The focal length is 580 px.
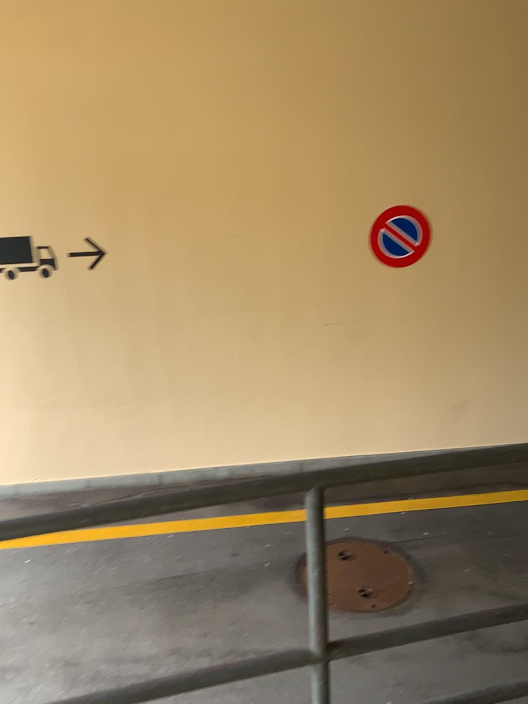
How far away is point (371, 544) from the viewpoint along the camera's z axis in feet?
13.6

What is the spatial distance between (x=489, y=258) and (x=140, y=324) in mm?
2943

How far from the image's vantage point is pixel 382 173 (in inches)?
182

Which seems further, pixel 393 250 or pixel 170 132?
pixel 393 250

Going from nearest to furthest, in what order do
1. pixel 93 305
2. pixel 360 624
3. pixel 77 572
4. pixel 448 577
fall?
pixel 360 624
pixel 448 577
pixel 77 572
pixel 93 305

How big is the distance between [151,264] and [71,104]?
4.32ft

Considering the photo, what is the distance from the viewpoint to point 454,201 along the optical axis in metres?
4.69

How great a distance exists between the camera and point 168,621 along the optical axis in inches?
138

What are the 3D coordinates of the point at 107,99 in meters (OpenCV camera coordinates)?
(-1.17, -1.85, 4.39)

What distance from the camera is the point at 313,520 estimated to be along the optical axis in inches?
52.4

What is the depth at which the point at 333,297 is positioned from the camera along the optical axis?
4863 millimetres

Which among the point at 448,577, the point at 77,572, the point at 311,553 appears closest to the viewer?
the point at 311,553

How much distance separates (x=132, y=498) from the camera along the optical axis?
118 centimetres

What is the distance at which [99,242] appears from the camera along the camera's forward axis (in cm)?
466

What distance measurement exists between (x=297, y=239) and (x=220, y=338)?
3.41ft

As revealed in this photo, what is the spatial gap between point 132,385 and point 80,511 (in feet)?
12.8

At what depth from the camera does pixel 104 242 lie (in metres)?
4.67

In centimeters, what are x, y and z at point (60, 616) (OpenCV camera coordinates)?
(-124, 167, 358)

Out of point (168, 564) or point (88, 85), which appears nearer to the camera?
point (168, 564)

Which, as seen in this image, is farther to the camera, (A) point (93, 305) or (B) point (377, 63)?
(A) point (93, 305)

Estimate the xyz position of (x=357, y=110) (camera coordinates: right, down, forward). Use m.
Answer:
(0.73, -1.80, 4.49)

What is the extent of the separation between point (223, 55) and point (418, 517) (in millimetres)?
3778

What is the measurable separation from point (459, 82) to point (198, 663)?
14.3 ft
